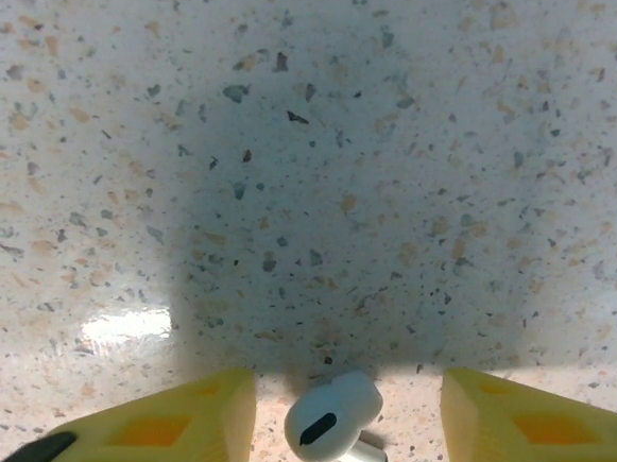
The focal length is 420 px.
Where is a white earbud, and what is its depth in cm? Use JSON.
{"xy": [326, 421], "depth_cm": 9.1}
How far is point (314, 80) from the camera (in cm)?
7.6
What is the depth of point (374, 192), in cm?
8.4
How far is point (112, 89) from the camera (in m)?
0.074
